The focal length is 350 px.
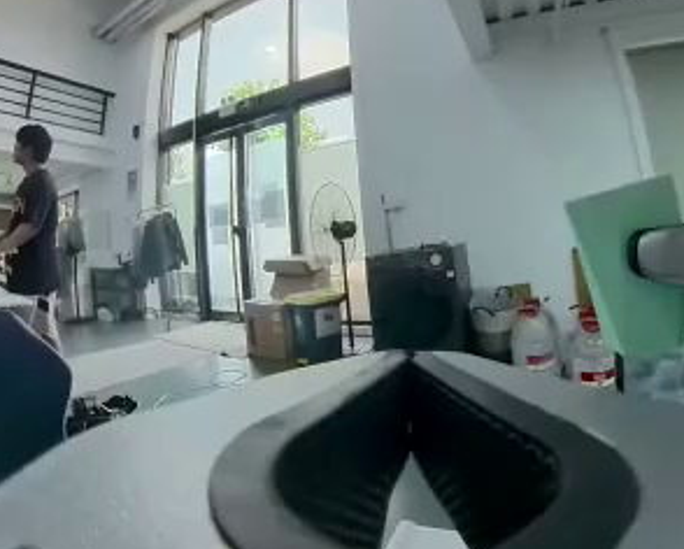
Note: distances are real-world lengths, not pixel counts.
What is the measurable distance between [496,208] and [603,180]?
859mm

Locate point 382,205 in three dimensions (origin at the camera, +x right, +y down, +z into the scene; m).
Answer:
(0.345, -0.585, 2.965)

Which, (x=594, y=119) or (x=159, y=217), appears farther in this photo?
(x=159, y=217)

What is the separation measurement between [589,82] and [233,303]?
14.349 ft

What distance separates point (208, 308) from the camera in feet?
14.950

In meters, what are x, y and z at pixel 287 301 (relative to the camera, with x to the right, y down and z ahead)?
(-0.419, 0.210, 2.777)

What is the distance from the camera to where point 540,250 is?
2402 mm

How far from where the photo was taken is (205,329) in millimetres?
4046

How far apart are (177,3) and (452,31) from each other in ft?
13.900

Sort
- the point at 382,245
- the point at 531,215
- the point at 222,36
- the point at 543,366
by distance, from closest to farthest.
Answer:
the point at 543,366
the point at 531,215
the point at 382,245
the point at 222,36

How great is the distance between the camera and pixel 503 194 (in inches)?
97.10

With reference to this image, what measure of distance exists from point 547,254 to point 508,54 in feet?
5.483

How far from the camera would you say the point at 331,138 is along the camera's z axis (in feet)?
11.331

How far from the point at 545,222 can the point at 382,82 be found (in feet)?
6.131

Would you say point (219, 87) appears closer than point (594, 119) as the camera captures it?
No

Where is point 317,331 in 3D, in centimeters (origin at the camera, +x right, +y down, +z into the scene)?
(-18.0, 41.9, 265.1)

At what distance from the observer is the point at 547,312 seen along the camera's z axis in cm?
204.4

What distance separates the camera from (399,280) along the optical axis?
2.219 meters

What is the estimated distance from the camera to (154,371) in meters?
2.756

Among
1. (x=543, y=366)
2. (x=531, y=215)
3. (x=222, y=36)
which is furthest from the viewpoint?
(x=222, y=36)

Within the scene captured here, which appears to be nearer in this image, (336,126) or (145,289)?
(336,126)

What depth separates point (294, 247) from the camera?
149.02 inches

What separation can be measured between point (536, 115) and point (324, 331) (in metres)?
2.337
